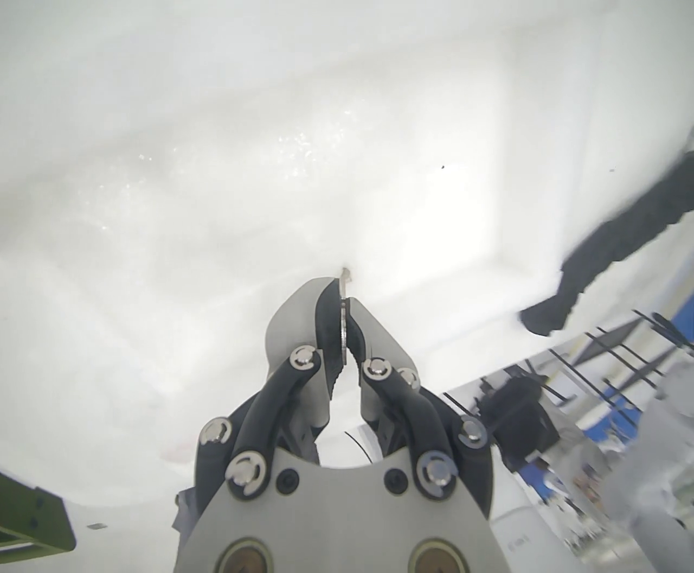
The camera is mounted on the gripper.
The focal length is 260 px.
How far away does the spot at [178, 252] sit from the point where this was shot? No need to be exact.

0.13 metres.

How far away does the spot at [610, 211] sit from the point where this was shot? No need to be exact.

0.24 metres.

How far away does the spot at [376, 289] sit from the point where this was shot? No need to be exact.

0.20 metres.

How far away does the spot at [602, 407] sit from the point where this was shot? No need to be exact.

2.42 metres.

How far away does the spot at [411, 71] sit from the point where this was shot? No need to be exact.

0.12 metres.

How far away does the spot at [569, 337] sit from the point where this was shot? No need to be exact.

0.42 metres.

